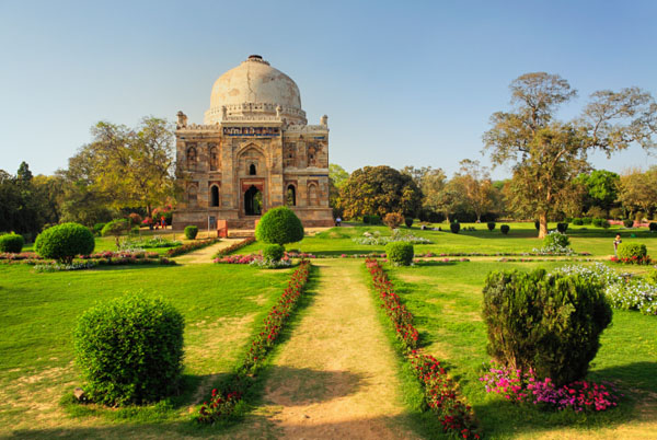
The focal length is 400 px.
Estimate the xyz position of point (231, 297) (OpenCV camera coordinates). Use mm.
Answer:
(-2560, 2040, 10438)

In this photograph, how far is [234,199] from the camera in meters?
35.5

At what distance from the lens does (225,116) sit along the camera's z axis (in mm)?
36500

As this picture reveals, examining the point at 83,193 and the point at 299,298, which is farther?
the point at 83,193

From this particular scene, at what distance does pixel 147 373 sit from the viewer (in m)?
4.88

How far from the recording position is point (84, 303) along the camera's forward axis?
9.55 metres

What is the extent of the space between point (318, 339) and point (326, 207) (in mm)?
29289

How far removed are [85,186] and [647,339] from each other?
140 feet

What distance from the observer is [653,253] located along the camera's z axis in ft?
64.4

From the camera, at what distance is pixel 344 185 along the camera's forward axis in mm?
49281

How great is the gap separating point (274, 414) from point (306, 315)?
4.07 m

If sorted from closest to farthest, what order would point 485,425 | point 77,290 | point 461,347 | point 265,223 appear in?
point 485,425 → point 461,347 → point 77,290 → point 265,223

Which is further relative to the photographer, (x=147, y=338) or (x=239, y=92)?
(x=239, y=92)

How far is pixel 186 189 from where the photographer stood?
3541 centimetres

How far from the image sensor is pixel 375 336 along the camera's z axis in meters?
7.46

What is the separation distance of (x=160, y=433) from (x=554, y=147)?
34302 millimetres

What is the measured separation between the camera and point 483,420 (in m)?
4.49

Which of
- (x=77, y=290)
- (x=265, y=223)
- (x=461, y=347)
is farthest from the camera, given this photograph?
(x=265, y=223)

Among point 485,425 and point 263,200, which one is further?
point 263,200

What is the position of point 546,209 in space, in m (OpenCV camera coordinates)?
(17.32, -0.82, 31.33)

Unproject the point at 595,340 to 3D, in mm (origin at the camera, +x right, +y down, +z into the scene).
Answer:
(3103, 1408, 4598)

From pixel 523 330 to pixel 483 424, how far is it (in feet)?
4.03

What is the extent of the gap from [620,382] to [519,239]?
28524mm
